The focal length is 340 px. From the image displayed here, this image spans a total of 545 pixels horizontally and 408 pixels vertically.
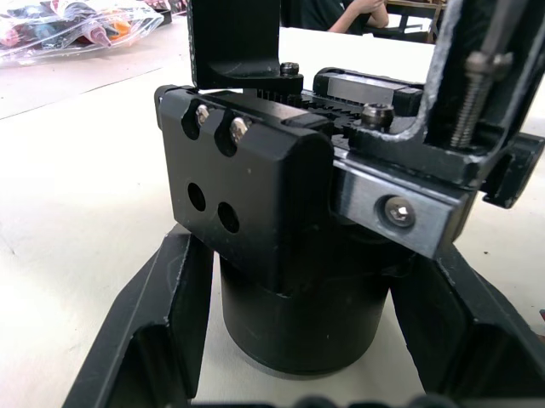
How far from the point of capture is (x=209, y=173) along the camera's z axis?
0.06 meters

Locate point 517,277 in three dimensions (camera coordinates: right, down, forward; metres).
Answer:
(0.089, 0.029, 0.123)

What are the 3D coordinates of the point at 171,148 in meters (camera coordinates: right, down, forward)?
(-0.021, -0.010, 0.069)

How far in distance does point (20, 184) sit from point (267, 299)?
0.476 feet

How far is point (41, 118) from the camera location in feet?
0.72

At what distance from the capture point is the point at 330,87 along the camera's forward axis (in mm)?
81

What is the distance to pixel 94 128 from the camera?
0.21 m

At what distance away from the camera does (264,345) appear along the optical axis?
8.1 cm

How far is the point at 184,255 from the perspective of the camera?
71 millimetres

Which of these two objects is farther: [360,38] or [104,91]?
[360,38]

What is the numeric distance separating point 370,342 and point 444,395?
0.099 ft

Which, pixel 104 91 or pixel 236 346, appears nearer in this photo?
pixel 236 346

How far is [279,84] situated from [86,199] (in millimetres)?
109

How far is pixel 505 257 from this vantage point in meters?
0.13

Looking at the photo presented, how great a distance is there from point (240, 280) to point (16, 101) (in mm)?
261

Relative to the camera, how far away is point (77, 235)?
128mm

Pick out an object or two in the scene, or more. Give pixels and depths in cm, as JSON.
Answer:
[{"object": "block", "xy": [239, 188], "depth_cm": 5.8}]

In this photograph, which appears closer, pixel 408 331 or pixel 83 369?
pixel 83 369
